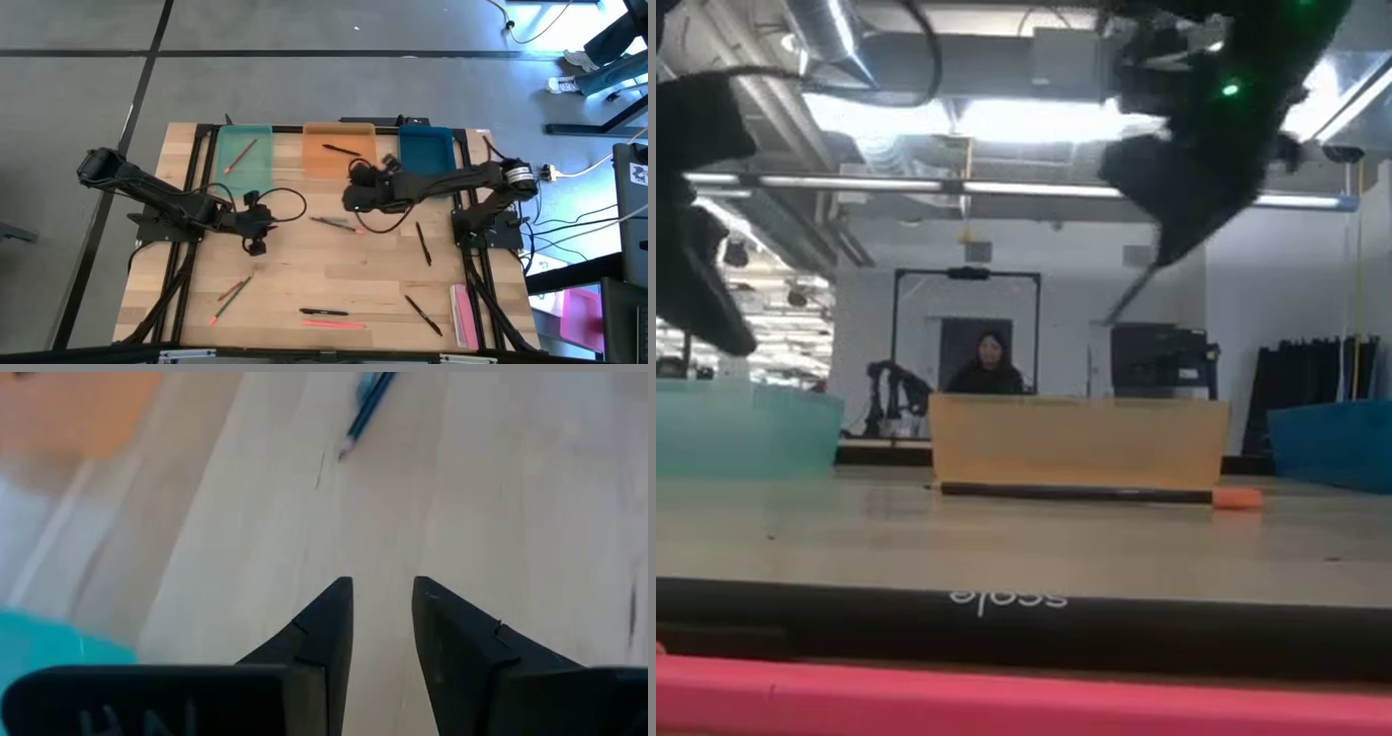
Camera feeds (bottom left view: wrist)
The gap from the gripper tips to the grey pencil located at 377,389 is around 16.7 cm.
